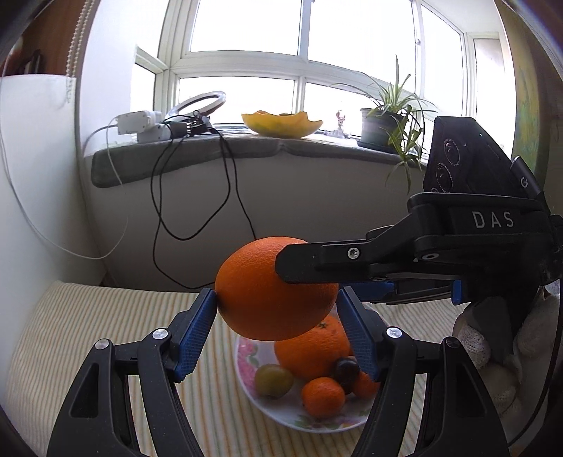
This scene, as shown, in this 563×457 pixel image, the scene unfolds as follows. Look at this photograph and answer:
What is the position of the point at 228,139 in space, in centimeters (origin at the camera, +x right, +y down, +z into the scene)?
(-9.5, -18.3, 38.3)

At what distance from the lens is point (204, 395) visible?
0.531 ft

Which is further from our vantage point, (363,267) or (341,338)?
(341,338)

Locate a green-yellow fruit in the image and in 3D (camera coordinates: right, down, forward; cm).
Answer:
[273,381], at (-0.3, 12.0, 14.7)

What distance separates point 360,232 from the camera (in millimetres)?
546

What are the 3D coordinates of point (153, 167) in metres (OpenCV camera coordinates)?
(-0.245, -0.131, 0.363)

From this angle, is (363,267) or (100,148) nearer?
(363,267)

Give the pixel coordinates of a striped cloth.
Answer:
[88, 334]

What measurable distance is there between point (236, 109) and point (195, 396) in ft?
3.926

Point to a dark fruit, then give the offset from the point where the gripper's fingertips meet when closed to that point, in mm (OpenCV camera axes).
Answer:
(346, 370), offset (59, 82, 21)

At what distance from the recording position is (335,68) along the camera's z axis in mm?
945

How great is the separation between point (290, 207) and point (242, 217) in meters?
0.106

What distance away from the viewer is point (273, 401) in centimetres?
14.8

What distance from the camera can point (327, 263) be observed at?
0.282 ft

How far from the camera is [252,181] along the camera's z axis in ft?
1.402

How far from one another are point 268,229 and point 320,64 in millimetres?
1063

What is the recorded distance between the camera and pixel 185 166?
0.381m

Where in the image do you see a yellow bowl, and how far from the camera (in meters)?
(281, 123), 0.404 meters

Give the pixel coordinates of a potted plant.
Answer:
(383, 126)

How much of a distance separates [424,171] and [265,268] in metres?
0.603

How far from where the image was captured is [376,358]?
2.49 inches

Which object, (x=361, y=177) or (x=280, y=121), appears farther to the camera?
(x=361, y=177)

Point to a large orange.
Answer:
(274, 290)
